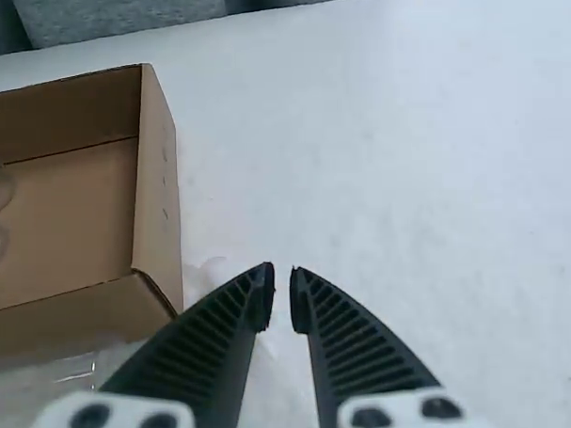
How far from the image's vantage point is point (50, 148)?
1.002ft

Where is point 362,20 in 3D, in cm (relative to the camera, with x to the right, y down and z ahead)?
(7.3, -18.2, 40.0)

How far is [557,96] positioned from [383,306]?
214 millimetres

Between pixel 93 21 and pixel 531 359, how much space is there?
0.454 meters

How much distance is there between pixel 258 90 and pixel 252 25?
0.116 metres

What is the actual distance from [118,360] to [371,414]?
16.8cm

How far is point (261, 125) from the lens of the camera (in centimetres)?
30.6

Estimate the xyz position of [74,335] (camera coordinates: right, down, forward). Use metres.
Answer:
(-0.097, 0.056, 0.200)

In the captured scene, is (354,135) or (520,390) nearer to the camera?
(520,390)

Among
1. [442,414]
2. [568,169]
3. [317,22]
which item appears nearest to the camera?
[442,414]

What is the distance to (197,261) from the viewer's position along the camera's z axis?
239 millimetres

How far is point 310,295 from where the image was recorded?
0.117m

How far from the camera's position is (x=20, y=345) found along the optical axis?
0.646 ft

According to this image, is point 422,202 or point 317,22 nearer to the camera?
point 422,202

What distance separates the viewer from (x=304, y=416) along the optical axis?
7.18 inches

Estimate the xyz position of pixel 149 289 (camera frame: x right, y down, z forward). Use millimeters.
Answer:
(-59, 33, 186)

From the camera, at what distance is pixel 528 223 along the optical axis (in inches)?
9.04

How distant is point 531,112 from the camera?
0.289 m

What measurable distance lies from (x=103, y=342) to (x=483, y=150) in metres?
0.247

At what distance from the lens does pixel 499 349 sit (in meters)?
0.192

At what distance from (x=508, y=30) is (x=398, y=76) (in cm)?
11.9

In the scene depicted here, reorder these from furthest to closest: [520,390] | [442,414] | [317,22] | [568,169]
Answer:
1. [317,22]
2. [568,169]
3. [520,390]
4. [442,414]
